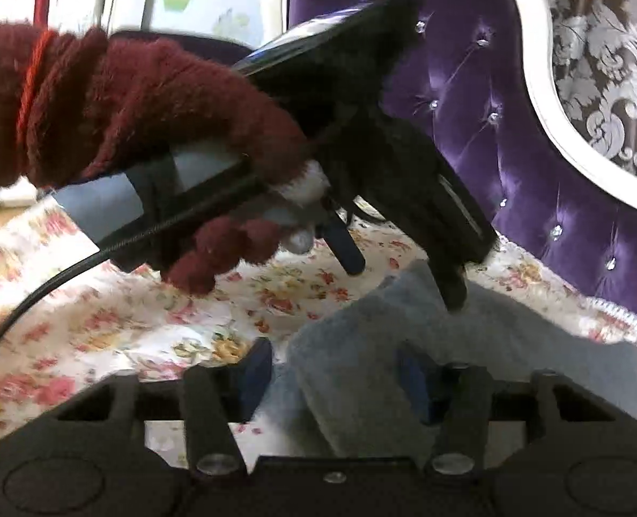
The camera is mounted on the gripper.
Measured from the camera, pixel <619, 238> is 40 centimeters away.
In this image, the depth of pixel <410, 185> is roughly 17 centimeters.
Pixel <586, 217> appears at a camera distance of 44 centimeters.
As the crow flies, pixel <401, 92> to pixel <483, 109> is 13 centimeters.
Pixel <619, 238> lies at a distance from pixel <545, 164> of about 15 centimeters.
